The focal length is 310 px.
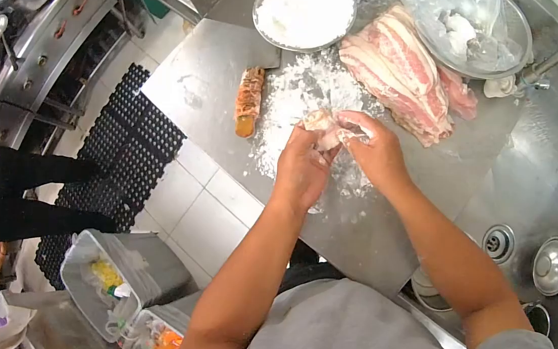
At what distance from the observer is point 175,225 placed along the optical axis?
4.595 ft

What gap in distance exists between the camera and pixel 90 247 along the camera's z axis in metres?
1.030

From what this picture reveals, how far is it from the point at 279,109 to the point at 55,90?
55.91 inches

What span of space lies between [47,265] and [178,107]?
1820 millimetres

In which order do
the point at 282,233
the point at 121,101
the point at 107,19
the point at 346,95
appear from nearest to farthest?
the point at 282,233 → the point at 346,95 → the point at 107,19 → the point at 121,101

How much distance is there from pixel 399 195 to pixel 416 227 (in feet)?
0.158

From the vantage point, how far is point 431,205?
367mm

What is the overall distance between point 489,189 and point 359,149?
0.581 m

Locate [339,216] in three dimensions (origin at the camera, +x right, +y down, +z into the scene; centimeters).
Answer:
(9.6, 6.8, 49.1)

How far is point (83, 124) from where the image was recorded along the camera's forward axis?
1552 mm

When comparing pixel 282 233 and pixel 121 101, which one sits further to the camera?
pixel 121 101

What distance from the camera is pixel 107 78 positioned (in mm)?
1525

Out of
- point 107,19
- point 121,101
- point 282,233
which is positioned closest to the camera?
point 282,233

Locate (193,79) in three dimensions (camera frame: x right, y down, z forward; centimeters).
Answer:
(-16.6, -17.8, 55.7)

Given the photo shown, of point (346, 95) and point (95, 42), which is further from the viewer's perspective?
point (95, 42)

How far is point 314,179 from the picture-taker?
16.63 inches

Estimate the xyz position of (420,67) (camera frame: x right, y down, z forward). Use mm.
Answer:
(227, -176, 448)

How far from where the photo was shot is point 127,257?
3.283 feet

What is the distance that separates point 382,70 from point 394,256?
31.0 cm

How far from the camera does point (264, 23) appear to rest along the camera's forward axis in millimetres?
467

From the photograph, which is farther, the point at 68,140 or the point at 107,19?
the point at 68,140

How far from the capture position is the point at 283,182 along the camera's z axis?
0.405 metres

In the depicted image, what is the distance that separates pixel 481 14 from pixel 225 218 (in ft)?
4.084
